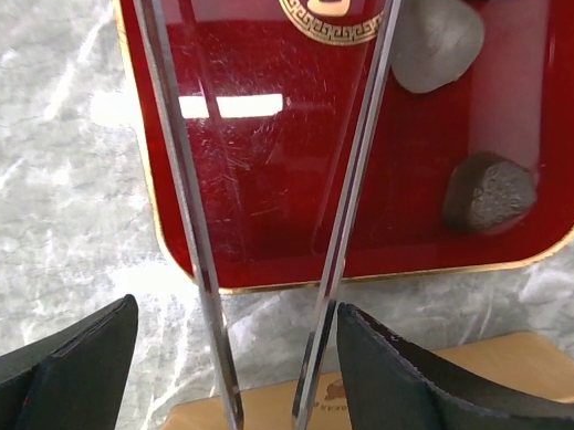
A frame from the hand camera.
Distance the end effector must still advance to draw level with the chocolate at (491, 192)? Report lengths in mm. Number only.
43
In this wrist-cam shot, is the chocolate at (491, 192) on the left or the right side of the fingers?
right
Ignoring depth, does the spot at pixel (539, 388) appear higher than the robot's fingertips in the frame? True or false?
false
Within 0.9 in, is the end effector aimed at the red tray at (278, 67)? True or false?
false
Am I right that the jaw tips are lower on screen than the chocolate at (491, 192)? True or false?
true
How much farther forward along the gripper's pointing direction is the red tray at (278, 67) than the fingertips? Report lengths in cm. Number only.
8.8
